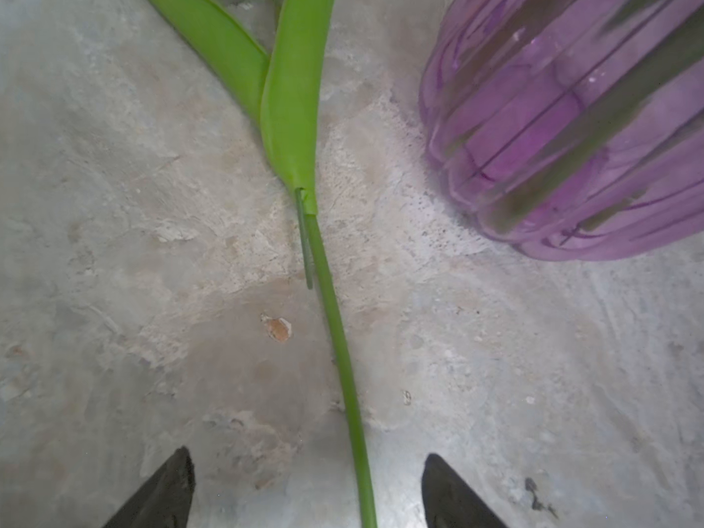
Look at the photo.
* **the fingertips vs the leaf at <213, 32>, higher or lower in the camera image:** Lower.
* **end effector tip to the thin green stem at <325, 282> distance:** 5 cm.
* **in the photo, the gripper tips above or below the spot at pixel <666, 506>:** Above.
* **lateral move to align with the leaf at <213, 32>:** Left by 4 cm.
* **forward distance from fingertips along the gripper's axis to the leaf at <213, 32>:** 9 cm.
